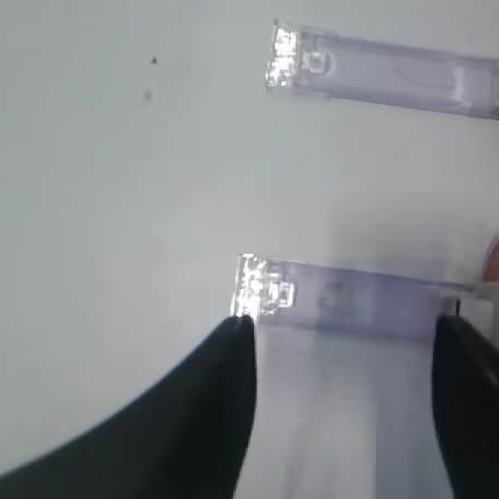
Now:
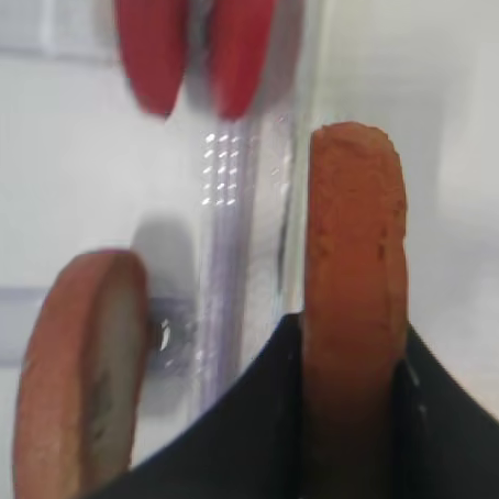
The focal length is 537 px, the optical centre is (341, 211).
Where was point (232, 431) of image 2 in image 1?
on the gripper
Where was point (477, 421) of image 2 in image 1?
on the gripper
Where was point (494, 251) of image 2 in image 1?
out of view
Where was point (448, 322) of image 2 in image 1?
out of view
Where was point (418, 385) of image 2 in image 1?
on the gripper
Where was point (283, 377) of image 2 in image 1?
on the gripper
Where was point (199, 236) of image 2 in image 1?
out of view
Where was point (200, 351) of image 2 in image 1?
out of view
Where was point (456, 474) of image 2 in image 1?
on the gripper
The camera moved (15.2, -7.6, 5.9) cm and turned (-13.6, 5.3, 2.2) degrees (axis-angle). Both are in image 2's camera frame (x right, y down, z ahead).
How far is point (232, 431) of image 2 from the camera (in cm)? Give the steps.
Same point in image 1: it moves with the camera, so can't triangulate
Estimated depth ≈ 7.3 cm
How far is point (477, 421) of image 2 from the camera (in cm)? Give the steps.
Same point in image 1: it moves with the camera, so can't triangulate
Estimated depth ≈ 7.6 cm
